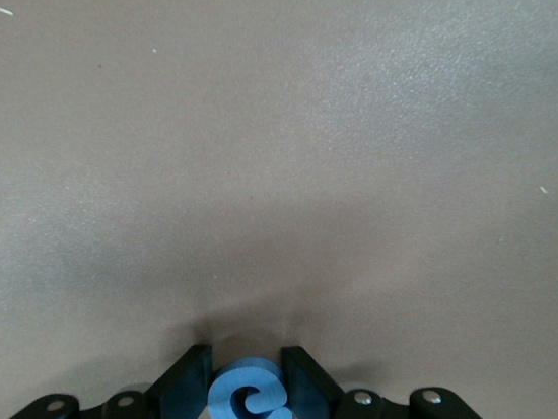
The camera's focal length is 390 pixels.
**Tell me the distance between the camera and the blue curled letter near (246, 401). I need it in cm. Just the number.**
14.2

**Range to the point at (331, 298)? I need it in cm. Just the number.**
14.8

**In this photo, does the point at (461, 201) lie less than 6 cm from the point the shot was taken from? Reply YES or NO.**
NO

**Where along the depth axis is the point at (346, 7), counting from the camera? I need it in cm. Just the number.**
13.9

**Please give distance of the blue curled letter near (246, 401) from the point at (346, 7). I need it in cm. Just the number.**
14.6

